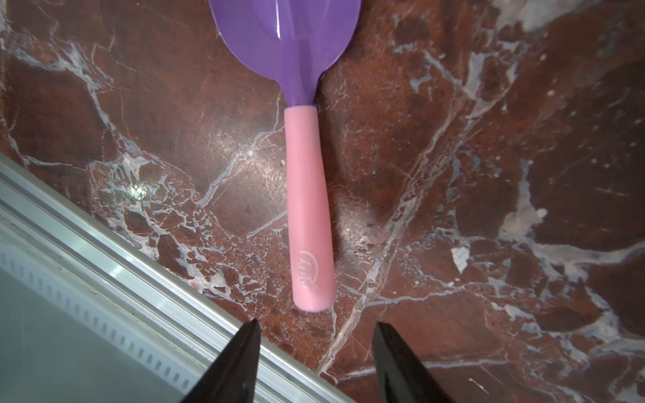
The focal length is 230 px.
Q: how far are the fingertips from the purple shovel seen at [287, 38]?
(A) 8 centimetres (B) 13 centimetres (C) 5 centimetres (D) 19 centimetres
Answer:
B
